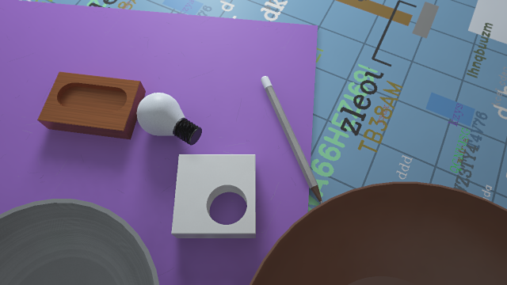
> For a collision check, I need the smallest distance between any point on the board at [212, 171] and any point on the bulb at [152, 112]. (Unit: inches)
0.4 inches
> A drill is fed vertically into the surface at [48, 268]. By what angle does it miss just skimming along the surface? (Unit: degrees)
90°
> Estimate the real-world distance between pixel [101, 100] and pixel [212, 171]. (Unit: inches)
4.8 inches
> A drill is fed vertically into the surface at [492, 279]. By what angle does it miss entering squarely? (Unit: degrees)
43°
